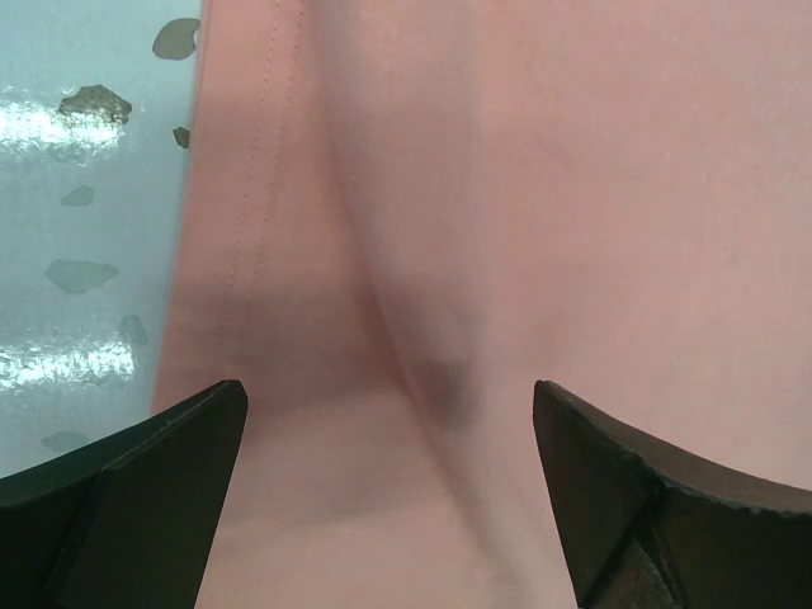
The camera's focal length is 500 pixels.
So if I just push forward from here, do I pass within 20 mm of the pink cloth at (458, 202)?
No.
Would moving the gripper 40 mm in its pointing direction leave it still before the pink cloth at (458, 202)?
Yes.
